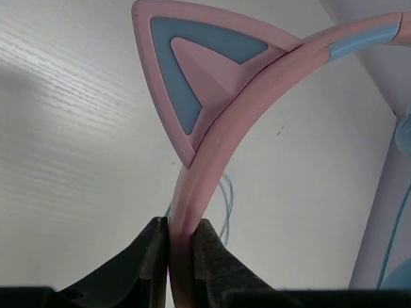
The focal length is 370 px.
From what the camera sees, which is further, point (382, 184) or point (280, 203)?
point (382, 184)

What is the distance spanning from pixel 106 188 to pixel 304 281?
45.8 centimetres

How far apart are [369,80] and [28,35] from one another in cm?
61.6

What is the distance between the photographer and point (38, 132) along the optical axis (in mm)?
259

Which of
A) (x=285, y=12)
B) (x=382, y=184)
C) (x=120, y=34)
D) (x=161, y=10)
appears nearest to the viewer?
(x=161, y=10)

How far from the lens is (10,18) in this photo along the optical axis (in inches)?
9.34

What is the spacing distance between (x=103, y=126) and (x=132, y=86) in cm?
4.3

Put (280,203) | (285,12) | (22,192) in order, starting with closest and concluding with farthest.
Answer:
1. (22,192)
2. (285,12)
3. (280,203)

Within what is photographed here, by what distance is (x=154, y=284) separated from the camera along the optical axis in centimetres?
9.4

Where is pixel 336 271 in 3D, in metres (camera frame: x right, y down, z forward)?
(0.266, 0.240, 0.739)

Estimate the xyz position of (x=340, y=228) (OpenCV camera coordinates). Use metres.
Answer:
(0.260, 0.145, 0.712)

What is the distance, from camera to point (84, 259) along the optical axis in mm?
300

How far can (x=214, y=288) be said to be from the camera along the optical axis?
2.94 inches

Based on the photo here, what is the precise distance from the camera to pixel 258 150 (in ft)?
1.528

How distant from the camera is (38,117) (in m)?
0.258

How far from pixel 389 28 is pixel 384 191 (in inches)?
31.87

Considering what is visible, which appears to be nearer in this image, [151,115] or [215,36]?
[215,36]

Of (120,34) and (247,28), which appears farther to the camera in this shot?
(120,34)

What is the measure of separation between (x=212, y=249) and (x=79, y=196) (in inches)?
8.36

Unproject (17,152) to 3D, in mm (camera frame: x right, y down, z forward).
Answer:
(-130, -1, 250)

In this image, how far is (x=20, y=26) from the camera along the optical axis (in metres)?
0.242

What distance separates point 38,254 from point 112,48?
169 millimetres

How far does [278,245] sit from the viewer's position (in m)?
0.542
